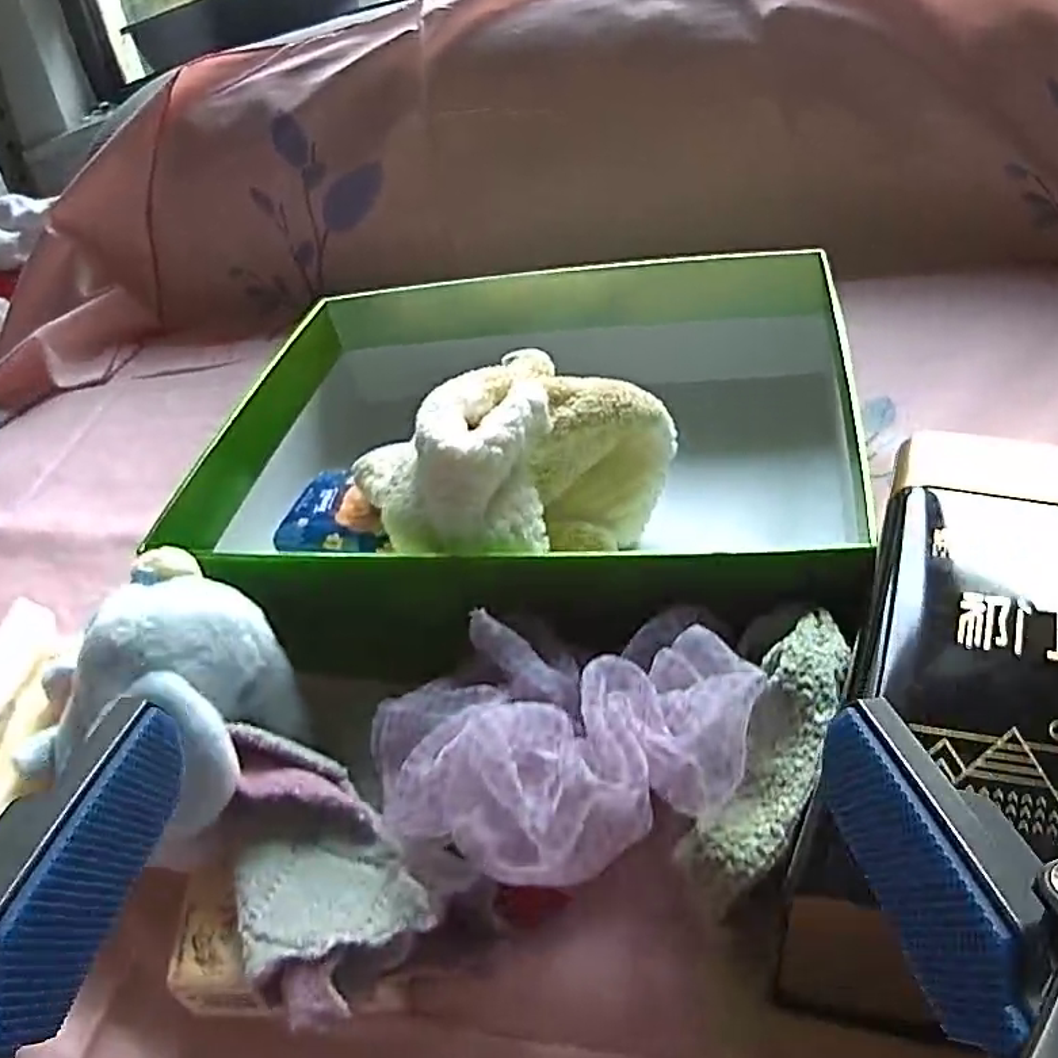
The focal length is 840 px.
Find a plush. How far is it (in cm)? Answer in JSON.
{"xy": [522, 458], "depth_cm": 28.0}
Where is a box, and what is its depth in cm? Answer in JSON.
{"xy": [763, 519], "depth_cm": 33.9}
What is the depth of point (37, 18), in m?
1.089
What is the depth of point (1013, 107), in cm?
42.9
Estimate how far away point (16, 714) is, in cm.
26.9
